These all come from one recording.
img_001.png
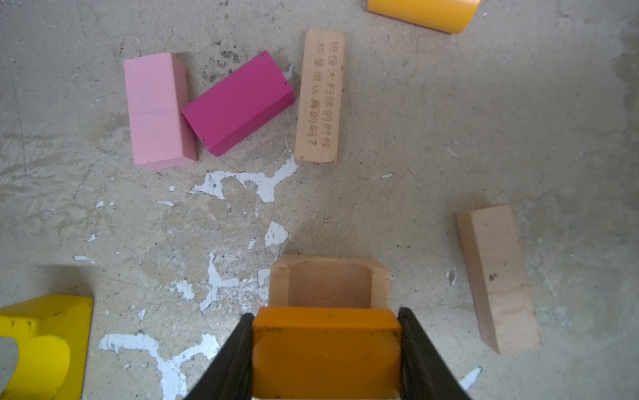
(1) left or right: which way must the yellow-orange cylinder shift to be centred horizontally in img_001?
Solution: Left
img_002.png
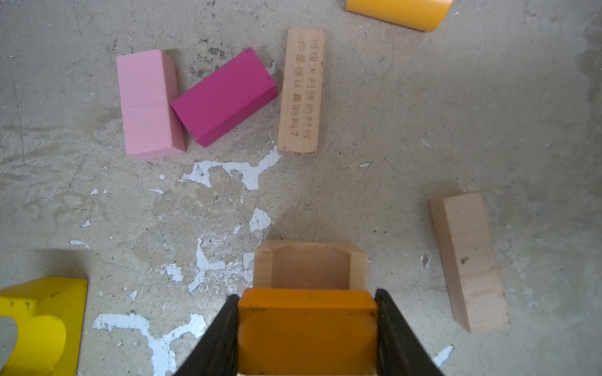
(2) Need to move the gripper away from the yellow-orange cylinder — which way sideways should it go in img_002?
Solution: Left
